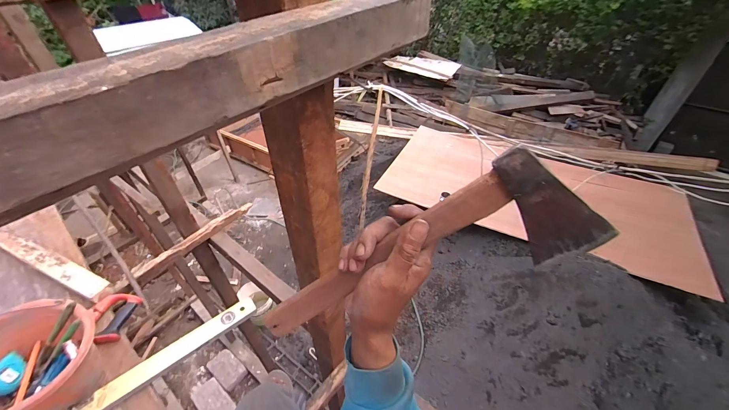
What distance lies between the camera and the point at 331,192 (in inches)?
16.22

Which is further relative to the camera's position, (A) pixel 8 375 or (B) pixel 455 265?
(B) pixel 455 265

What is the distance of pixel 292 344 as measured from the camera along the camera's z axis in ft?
8.748

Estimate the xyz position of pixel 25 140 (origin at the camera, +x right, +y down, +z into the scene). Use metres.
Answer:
(-0.149, -0.028, 0.136)

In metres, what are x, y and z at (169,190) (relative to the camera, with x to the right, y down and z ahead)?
(-0.624, -0.046, 0.992)

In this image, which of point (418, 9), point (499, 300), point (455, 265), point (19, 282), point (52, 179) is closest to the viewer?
point (52, 179)

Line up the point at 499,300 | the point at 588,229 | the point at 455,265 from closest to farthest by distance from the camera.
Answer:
the point at 588,229 < the point at 499,300 < the point at 455,265

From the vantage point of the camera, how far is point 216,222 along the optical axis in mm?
1121

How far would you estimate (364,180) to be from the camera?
2.494 meters

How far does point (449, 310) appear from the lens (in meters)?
2.335

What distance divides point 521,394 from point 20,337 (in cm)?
217.6

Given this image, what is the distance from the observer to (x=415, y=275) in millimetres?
282

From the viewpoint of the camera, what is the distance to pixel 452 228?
0.269 m

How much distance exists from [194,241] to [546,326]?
2.011 m

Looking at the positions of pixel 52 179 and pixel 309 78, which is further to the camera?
pixel 309 78

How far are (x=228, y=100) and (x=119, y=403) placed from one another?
84.2 cm

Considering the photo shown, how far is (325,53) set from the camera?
24.2cm

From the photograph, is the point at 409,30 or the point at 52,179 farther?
the point at 409,30

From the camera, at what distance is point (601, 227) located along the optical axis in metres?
0.232

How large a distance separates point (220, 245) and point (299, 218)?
2.608 feet

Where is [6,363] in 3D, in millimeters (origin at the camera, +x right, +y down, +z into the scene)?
(-770, 341, 667)

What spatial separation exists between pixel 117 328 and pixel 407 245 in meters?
0.908

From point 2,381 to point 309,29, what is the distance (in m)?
0.976
